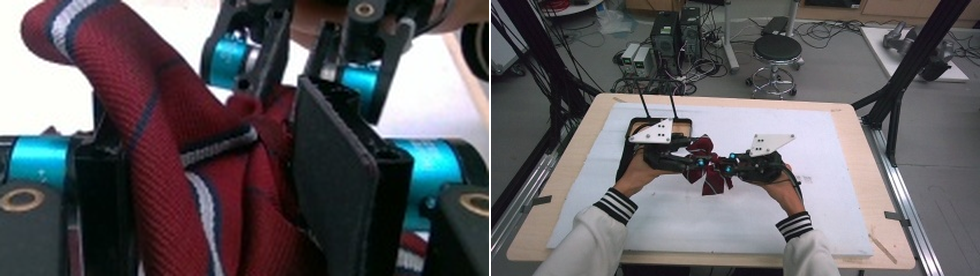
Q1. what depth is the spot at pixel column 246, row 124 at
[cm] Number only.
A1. 11.0

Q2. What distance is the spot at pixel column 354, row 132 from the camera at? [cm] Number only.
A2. 8.4

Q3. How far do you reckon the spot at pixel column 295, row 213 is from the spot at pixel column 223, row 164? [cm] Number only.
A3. 1.6

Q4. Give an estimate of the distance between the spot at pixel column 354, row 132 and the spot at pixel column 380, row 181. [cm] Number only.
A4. 1.2

